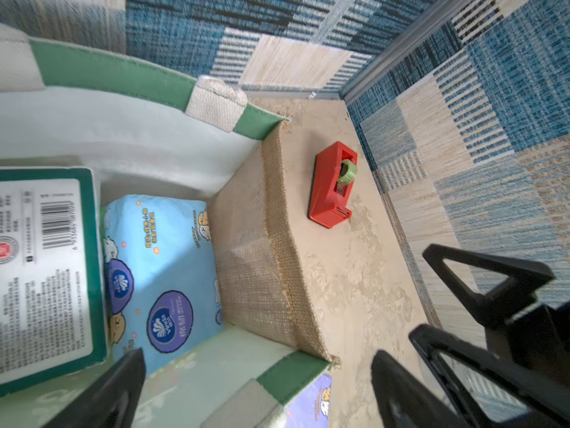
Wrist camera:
When the light blue pack at pixel 159,266 is pulled away from the green-and-white pack at pixel 10,266, which side of the light blue pack at pixel 159,266 goes first, left or right?
A. right
B. left
-> A
Suppose someone at the camera is told the red tape dispenser is rightward of the light blue pack at pixel 159,266. Were they told the truth?
A. yes
B. no
-> A
Starting a slow downward pan at the top of the picture, which would a viewer see before the other: the red tape dispenser or the green-and-white pack at pixel 10,266?
A. the green-and-white pack
B. the red tape dispenser
-> B
Looking at a see-through print of this image from behind, is the red tape dispenser to the left or right of the green-and-white pack at pixel 10,266?
A. left
B. right
-> A
Suppose scene points in front of the lens get negative z values. Which object's z is the maximum of the two, the light blue pack at pixel 159,266 or the red tape dispenser?
A. the red tape dispenser
B. the light blue pack
-> B
